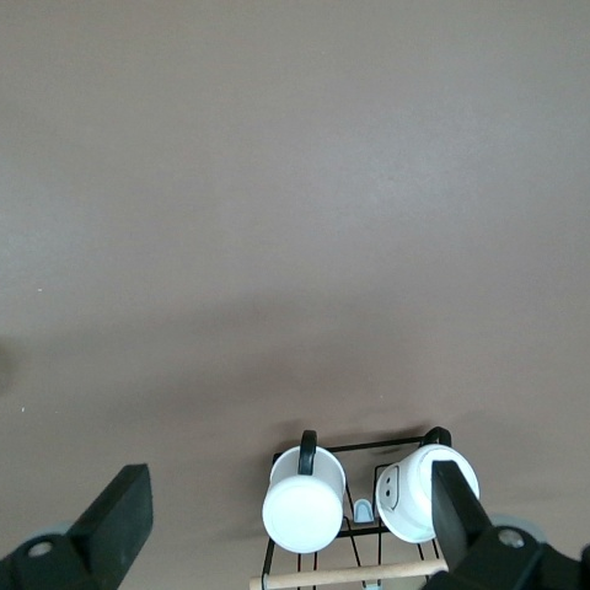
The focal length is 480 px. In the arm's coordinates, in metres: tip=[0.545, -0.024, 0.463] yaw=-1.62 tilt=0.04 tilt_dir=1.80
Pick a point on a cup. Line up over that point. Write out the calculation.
Cup: pixel (302, 504)
Spot straight below the gripper: (325, 297)
Error right in the picture ≈ -0.022 m
Error up in the picture ≈ -0.203 m
Picture right, in the arm's axes = (cos(yaw), sin(yaw)) = (cos(-1.62), sin(-1.62)) = (-0.049, -0.999)
Picture up, in the arm's axes = (-sin(yaw), cos(yaw)) = (0.999, -0.049)
Move = error right × picture right + error up × picture up = -0.022 × (-0.049, -0.999) + (-0.203) × (0.999, -0.049) = (-0.202, 0.032) m
Target = tip + move = (0.545, -0.024) + (-0.202, 0.032) = (0.343, 0.008) m
Distance to move = √((-0.202)² + 0.032²) = 0.205 m
Lined up before the move (within 0.02 m)? 0.205 ≥ 0.02, so no
